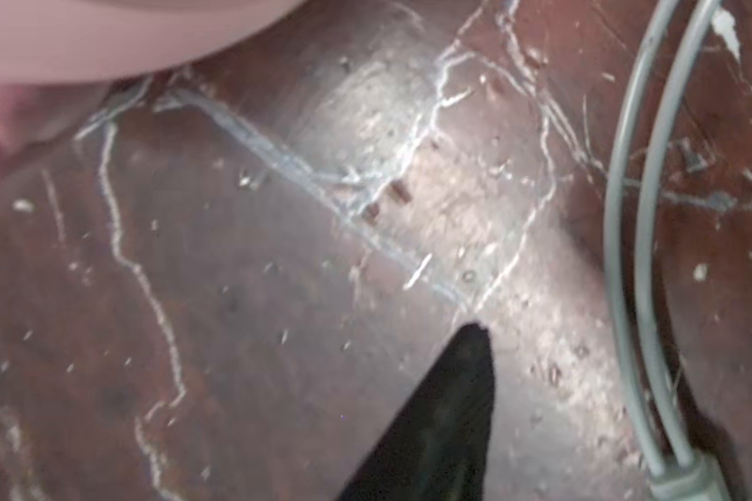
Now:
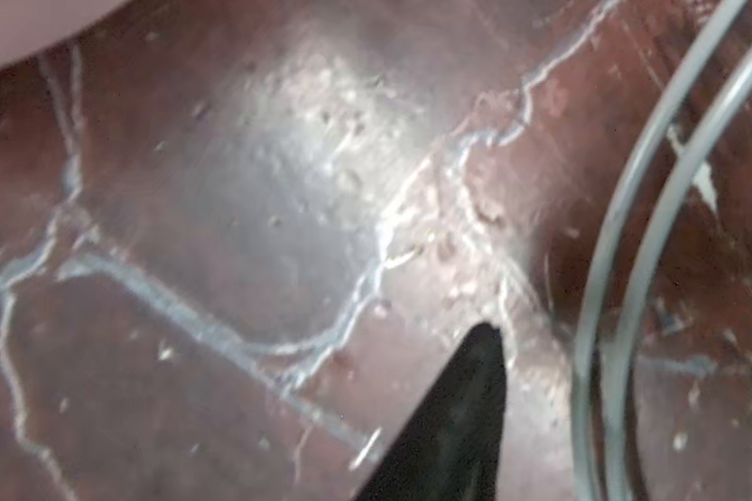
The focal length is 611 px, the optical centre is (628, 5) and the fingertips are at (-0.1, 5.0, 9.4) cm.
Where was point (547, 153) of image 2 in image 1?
[588, 3]
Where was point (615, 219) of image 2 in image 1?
[644, 65]
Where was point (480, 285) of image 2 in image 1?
[524, 124]
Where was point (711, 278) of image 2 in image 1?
[733, 121]
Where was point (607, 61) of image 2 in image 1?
out of view
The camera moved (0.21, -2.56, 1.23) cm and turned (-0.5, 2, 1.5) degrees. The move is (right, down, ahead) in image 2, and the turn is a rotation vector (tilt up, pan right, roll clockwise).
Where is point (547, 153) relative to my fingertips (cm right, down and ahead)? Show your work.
Match in image 1: (588, 3)
Lens distortion: small
Without the rotation = (588, 3) rotated by (0.5, -2, -1.5) degrees = (566, -1)
Parallax in y = -1 - 153 = -154 px
Pixels from centre = -1 - 5 = -6 px
Depth = (focal length * move down - pixels from centre * move ahead) / parallax = (611 * (-2.56) - (-6) * 1.23) / (-154) = (-1564.16 - (-7.38)) / (-154) = -1556.78 / (-154) = 10.1 cm
Right of the camera ~ -1.3 cm
Down from the camera ~ 2.3 cm
From the fingertips = (right, down, depth) - fingertips = (-1.3, 2.3, 10.1) - (-0.1, 5.0, 9.4) = (-1.2, -2.7, 0.7) cm
Between the fingers? no
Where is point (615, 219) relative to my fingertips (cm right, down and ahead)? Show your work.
Match in image 1: (644, 65)
Lens distortion: small
Without the rotation = (644, 65) rotated by (0.5, -2, -1.5) degrees = (624, 59)
Parallax in y = 59 - 219 = -160 px
Pixels from centre = 59 - 5 = 54 px
Depth = (focal length * move down - pixels from centre * move ahead) / parallax = (611 * (-2.56) - 54 * 1.23) / (-160) = (-1564.16 - 66.42) / (-160) = -1630.58 / (-160) = 10.2 cm
Right of the camera ~ -0.2 cm
Down from the camera ~ 3.4 cm
From the fingertips = (right, down, depth) - fingertips = (-0.2, 3.4, 10.2) - (-0.1, 5.0, 9.4) = (-0.1, -1.6, 0.8) cm
Between the fingers? maybe
